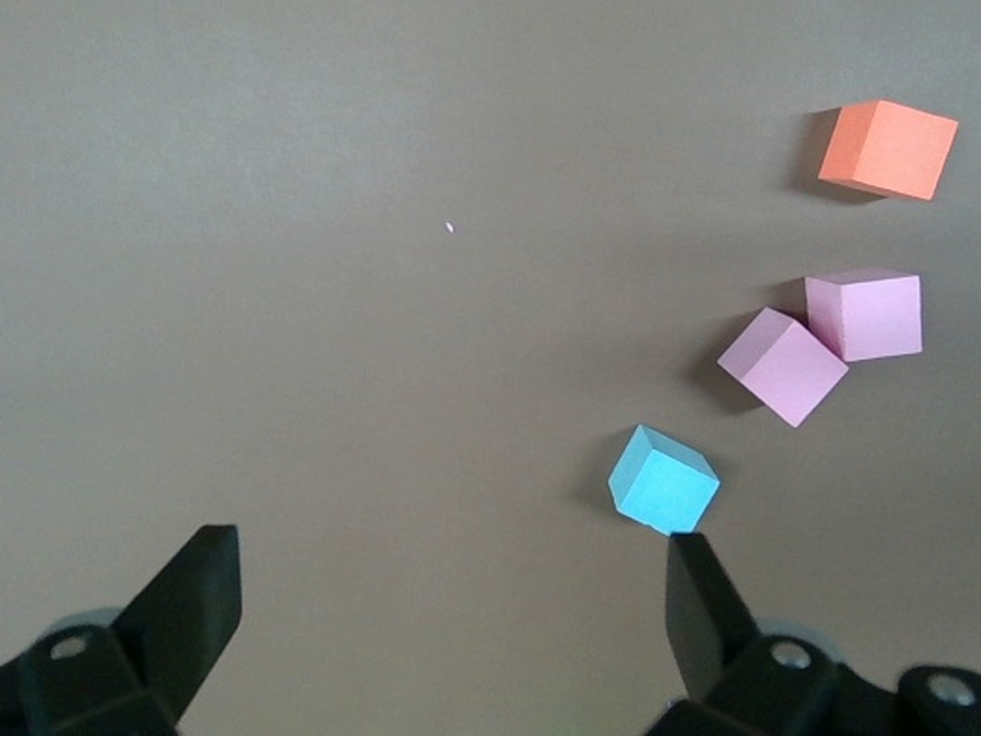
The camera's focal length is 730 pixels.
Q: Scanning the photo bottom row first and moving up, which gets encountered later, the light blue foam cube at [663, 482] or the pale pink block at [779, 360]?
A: The pale pink block.
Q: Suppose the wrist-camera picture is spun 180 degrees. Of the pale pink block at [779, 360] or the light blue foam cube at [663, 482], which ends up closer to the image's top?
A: The light blue foam cube.
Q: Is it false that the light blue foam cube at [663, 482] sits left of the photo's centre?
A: Yes.
